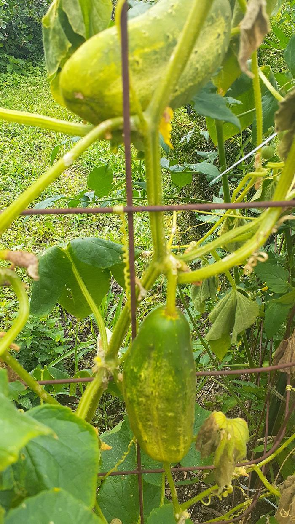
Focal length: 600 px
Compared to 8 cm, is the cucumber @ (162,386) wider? Nope.
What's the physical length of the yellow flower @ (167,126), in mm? 30 mm.
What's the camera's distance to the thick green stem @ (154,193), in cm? 49.6 cm.
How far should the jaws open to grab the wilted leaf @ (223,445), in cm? 4.6 cm.
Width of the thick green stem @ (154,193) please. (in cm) 1.1 cm.
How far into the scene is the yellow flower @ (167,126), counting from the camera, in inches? 18.9 in.
